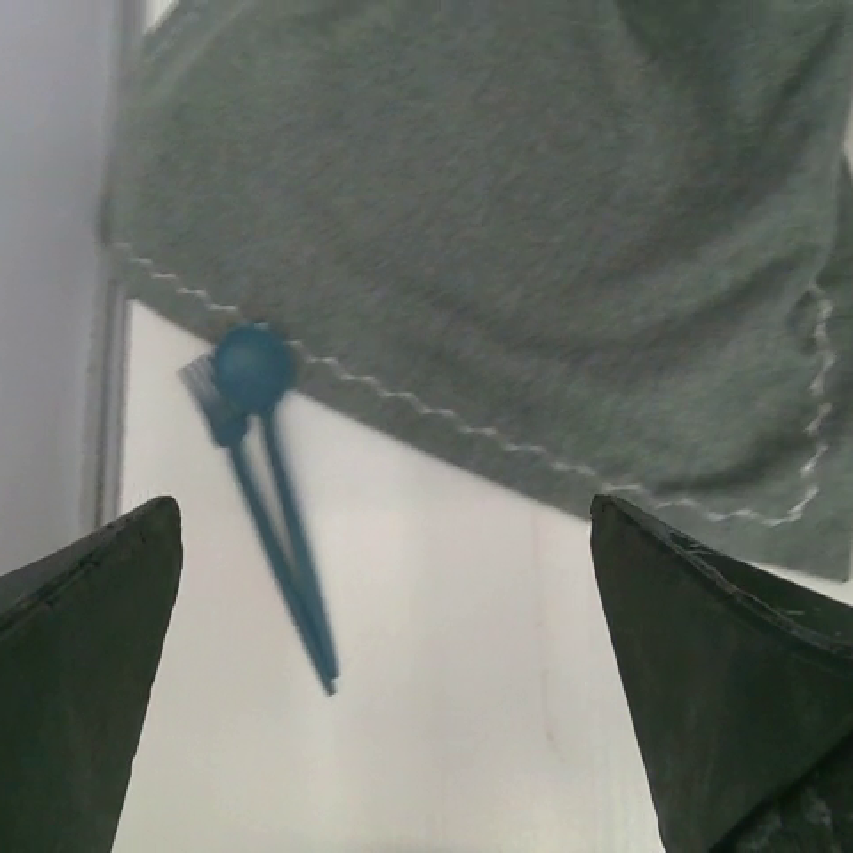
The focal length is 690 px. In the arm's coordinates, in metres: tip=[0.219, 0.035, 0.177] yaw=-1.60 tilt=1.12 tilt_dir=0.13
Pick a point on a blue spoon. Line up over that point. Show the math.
Blue spoon: pixel (253, 363)
Going straight down, the gripper lands at: (511, 548)
Error right in the image ≈ -0.120 m
Error up in the image ≈ 0.093 m
Image right, in the arm's axes = (cos(yaw), sin(yaw)) = (cos(-1.60), sin(-1.60)) = (-0.029, -1.000)
Image up, in the arm's axes = (-sin(yaw), cos(yaw)) = (1.000, -0.029)
Move = error right · image right + error up · image up = -0.120 · (-0.029, -1.000) + 0.093 · (1.000, -0.029) = (0.096, 0.117) m
Target = tip + move = (0.219, 0.035) + (0.096, 0.117) = (0.315, 0.152) m
Length of the move = √(0.096² + 0.117²) = 0.151 m
Lined up before the move (within 0.02 m)? 0.151 ≥ 0.02, so no
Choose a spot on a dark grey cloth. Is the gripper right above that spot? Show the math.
Dark grey cloth: pixel (550, 235)
Going straight down, the gripper lands at: (511, 548)
Error right in the image ≈ 0.026 m
Error up in the image ≈ 0.145 m
Image right, in the arm's axes = (cos(yaw), sin(yaw)) = (cos(-1.60), sin(-1.60)) = (-0.029, -1.000)
Image up, in the arm's axes = (-sin(yaw), cos(yaw)) = (1.000, -0.029)
Move = error right · image right + error up · image up = 0.026 · (-0.029, -1.000) + 0.145 · (1.000, -0.029) = (0.144, -0.030) m
Target = tip + move = (0.219, 0.035) + (0.144, -0.030) = (0.363, 0.005) m
Length of the move = √(0.144² + (-0.030)²) = 0.147 m
Lined up (within 0.02 m)? 0.147 ≥ 0.02, so no
